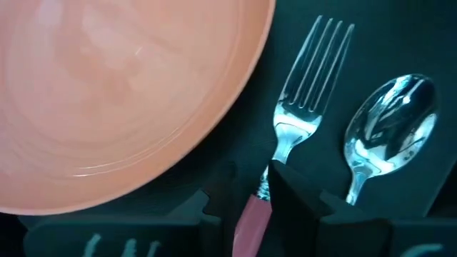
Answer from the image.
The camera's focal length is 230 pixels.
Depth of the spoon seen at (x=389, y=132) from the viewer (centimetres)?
~12.3 cm

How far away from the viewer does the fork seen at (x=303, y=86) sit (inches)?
~5.5 in

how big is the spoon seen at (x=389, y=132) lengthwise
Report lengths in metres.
~0.064 m

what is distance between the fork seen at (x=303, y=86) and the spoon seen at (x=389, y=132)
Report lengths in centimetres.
~5.3 cm

